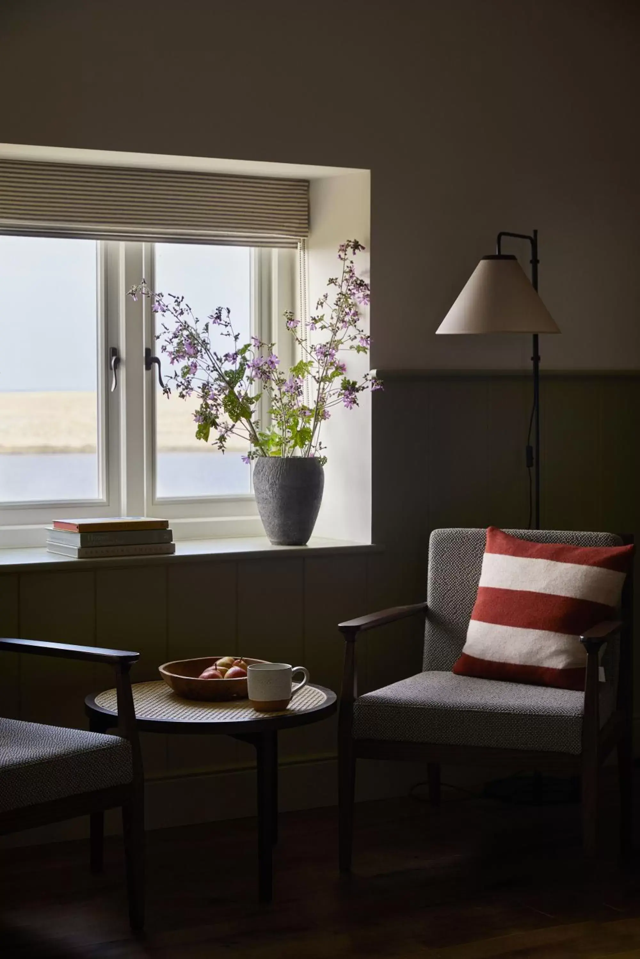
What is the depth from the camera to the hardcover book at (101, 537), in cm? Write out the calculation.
Edge pixels: (46, 537), (172, 537)
True size parallel to the image plane ≈ 34.6 cm
Apparent size = 172 - 46 = 126 px
Focal length ≈ 1150 px
Distance from the camera = focal length * true size / apparent size = 1150 * 34.6 / 126 = 315.8 cm
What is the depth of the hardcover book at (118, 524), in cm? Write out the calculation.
Edge pixels: (52, 527), (168, 522)
True size parallel to the image plane ≈ 31.9 cm
Apparent size = sqrt((168 - 52)^2 + (527 - 522)^2) = 116 px
Distance from the camera = focal length * true size / apparent size = 1150 * 31.9 / 116 = 316.2 cm
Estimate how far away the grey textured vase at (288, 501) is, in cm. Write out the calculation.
Edge pixels: (290, 456), (290, 546)
True size parallel to the image plane ≈ 26.5 cm
Apparent size = 546 - 456 = 90 px
Distance from the camera = focal length * true size / apparent size = 1150 * 26.5 / 90 = 338.6 cm
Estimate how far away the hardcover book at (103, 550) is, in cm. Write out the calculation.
Edge pixels: (47, 550), (175, 551)
True size parallel to the image plane ≈ 35.1 cm
Apparent size = sqrt((175 - 47)^2 + (551 - 550)^2) = 128 px
Distance from the camera = focal length * true size / apparent size = 1150 * 35.1 / 128 = 315.4 cm
